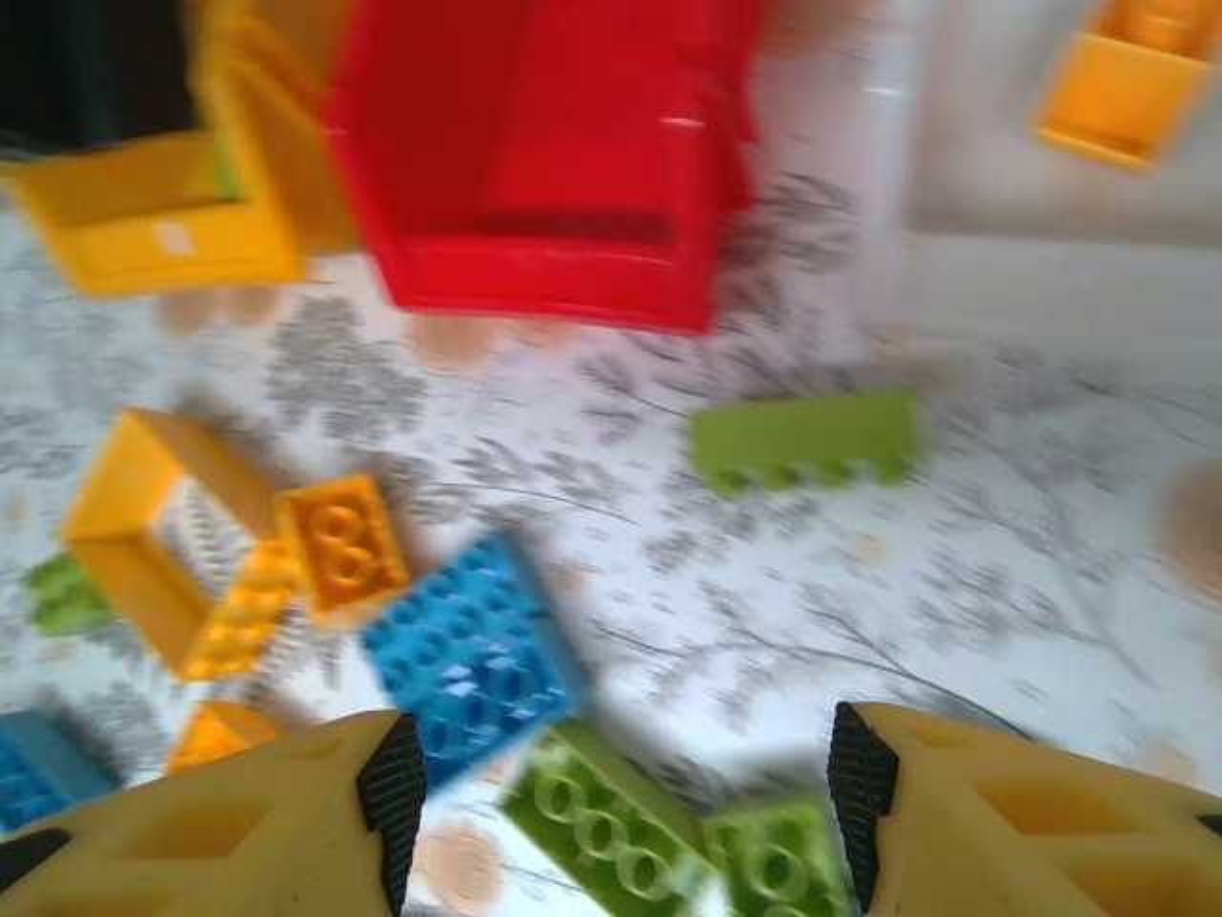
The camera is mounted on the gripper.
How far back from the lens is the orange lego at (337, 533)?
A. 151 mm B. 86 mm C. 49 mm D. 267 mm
D. 267 mm
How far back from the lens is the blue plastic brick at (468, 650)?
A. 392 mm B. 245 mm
B. 245 mm
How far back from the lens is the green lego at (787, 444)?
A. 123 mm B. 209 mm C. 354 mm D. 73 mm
B. 209 mm
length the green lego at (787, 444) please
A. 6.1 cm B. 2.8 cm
A. 6.1 cm
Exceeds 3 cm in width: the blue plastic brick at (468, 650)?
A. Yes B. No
A. Yes
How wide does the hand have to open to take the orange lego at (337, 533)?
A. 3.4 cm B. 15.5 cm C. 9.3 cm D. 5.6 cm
A. 3.4 cm
